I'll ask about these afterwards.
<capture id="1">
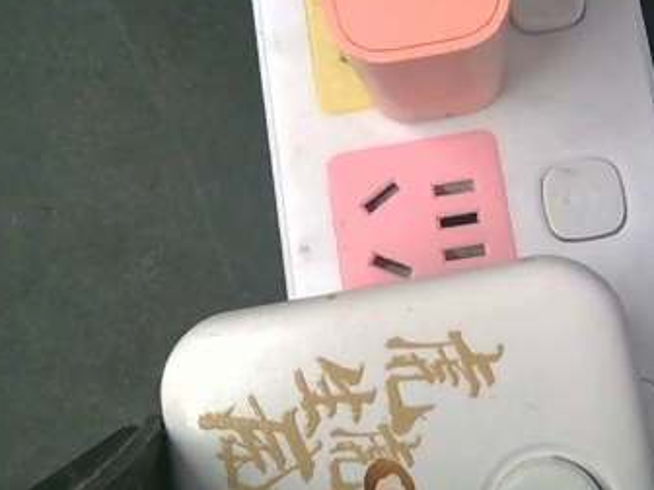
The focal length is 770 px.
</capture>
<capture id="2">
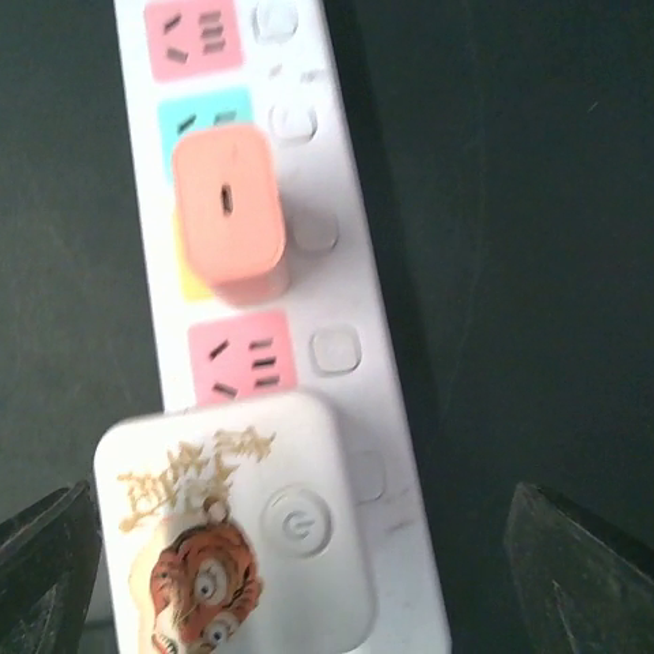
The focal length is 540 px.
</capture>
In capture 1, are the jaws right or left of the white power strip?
Left
